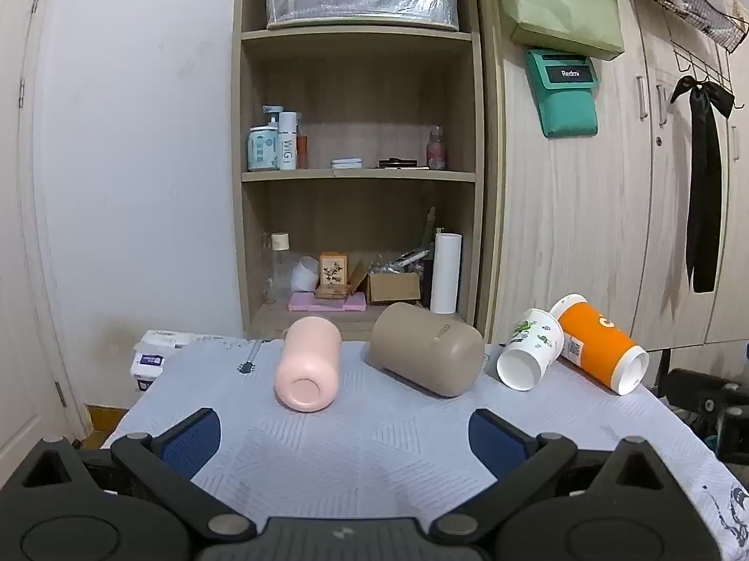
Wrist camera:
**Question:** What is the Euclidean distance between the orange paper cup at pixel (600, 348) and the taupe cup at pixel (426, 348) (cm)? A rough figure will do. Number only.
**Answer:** 22

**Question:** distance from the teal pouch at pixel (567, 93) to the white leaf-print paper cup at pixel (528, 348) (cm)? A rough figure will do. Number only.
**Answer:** 52

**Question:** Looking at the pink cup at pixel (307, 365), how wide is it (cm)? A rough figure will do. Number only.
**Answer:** 6

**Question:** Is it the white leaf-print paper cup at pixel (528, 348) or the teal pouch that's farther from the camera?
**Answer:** teal pouch

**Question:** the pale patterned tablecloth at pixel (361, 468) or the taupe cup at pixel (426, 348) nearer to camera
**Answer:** pale patterned tablecloth

